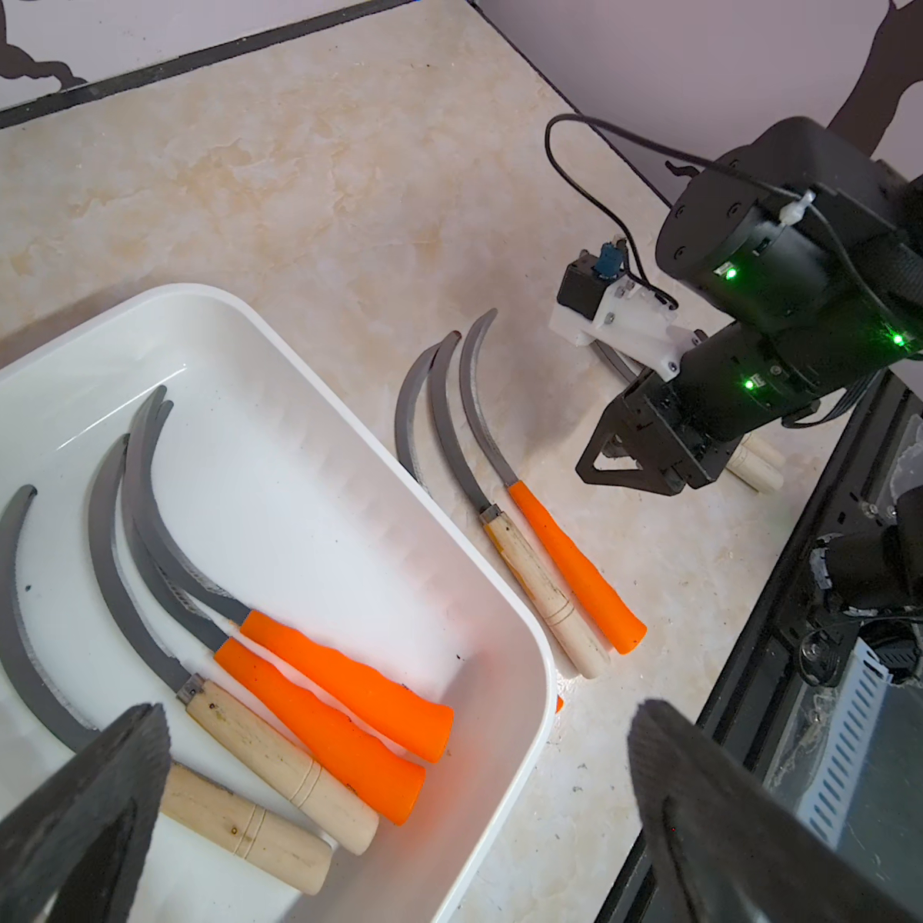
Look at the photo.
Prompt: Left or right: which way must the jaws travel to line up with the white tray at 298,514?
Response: left

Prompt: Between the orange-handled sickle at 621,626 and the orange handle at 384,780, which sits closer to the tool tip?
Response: the orange handle

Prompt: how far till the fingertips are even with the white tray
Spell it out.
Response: two hundred forty-six millimetres

